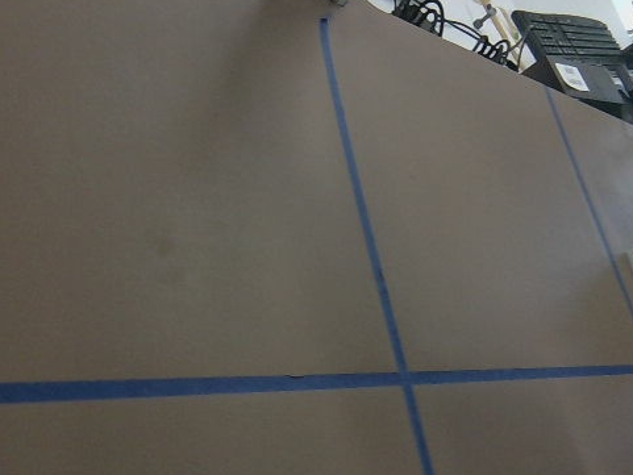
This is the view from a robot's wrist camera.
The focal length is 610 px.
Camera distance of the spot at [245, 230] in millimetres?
425

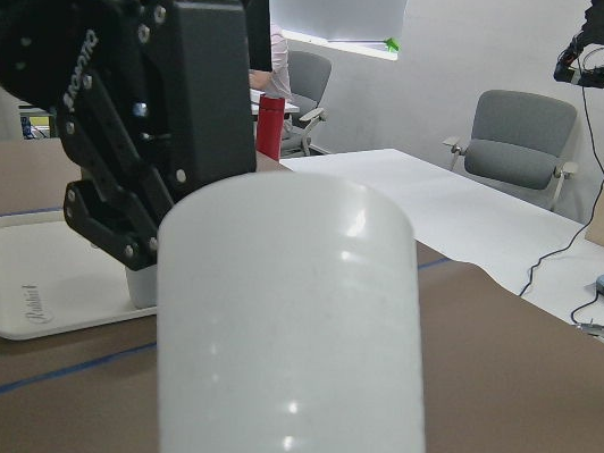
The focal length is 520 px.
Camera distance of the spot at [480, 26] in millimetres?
2763

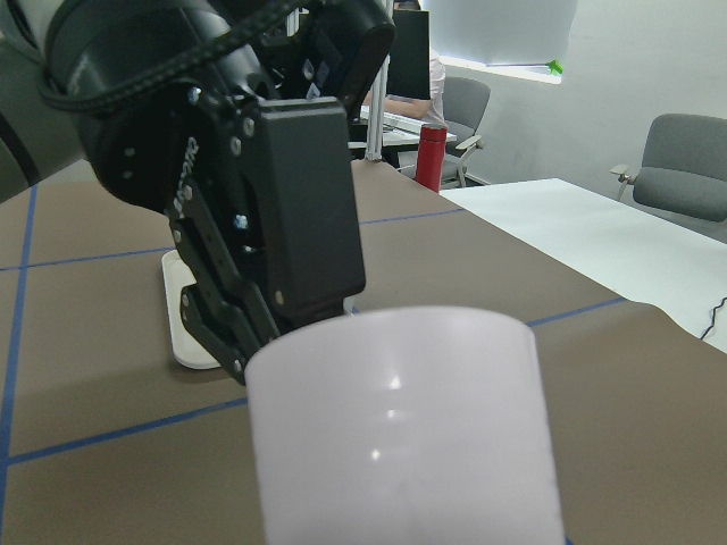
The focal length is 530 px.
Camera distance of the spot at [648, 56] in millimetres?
2574

